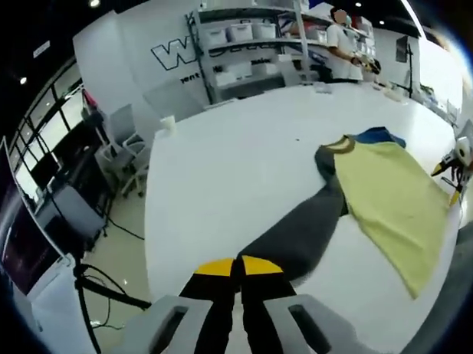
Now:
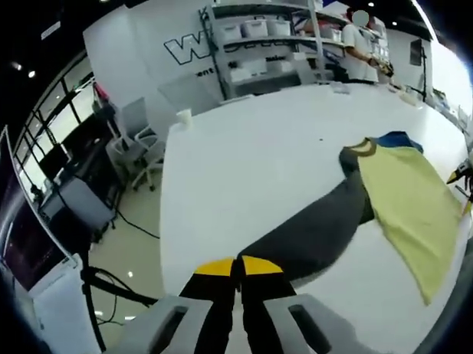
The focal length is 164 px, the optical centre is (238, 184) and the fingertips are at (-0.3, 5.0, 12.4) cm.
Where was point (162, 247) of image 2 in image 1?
[147, 248]
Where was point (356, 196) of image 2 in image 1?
[336, 194]
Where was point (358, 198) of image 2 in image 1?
[338, 196]
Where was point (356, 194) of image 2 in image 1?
[336, 191]
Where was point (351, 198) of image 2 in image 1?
[332, 195]
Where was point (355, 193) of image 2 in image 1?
[335, 191]
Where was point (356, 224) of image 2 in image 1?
[335, 222]
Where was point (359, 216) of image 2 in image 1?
[339, 214]
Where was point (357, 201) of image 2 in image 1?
[337, 199]
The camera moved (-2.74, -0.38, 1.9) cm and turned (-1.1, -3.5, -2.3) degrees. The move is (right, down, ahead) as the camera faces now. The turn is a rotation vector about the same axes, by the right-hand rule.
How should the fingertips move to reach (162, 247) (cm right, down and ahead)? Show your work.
In image 1: (147, 248)
Lens distortion: too large to triangulate
Depth ≈ 28.8 cm
Right of the camera ≈ -15.6 cm
Down from the camera ≈ 13.0 cm
Offset = (right, down, depth) - fingertips = (-15.6, 13.0, 28.8) - (-0.3, 5.0, 12.4) = (-15.3, 8.0, 16.4) cm
Between the fingers? no
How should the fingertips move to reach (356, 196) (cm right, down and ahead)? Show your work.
In image 1: (336, 194)
Lens distortion: too large to triangulate
Depth ≈ 23.6 cm
Right of the camera ≈ 21.1 cm
Down from the camera ≈ 2.2 cm
Offset = (right, down, depth) - fingertips = (21.1, 2.2, 23.6) - (-0.3, 5.0, 12.4) = (21.4, -2.8, 11.2) cm
Between the fingers? no
